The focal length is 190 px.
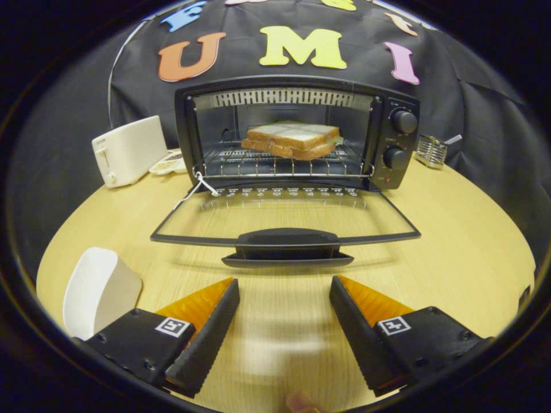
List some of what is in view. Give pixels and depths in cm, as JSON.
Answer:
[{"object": "door handle", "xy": [287, 247], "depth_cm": 13.3}, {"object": "toaster oven", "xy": [297, 131], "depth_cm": 23.0}]

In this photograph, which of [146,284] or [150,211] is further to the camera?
[150,211]

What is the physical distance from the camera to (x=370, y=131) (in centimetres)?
20.5

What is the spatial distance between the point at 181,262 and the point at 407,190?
0.37 meters

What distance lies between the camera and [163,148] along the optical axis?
443 millimetres

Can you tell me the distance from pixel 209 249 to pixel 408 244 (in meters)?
0.23

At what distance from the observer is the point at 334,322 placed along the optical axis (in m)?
0.11

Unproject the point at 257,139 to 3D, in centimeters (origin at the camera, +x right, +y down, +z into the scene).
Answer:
(-2.5, -10.5, 24.2)

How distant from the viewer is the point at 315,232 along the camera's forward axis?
0.14 meters

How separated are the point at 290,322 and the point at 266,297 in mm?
31

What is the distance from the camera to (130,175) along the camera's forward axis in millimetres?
328

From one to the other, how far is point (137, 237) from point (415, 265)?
34.4 centimetres

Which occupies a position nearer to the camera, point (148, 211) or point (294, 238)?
point (294, 238)

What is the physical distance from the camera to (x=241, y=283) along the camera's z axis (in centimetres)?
14.9

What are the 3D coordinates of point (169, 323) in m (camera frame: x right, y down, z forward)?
(-0.053, 0.064, 0.062)

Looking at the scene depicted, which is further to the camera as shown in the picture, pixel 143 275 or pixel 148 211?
pixel 148 211

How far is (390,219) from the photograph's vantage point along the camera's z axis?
0.22 m

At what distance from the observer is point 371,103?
18.2 centimetres
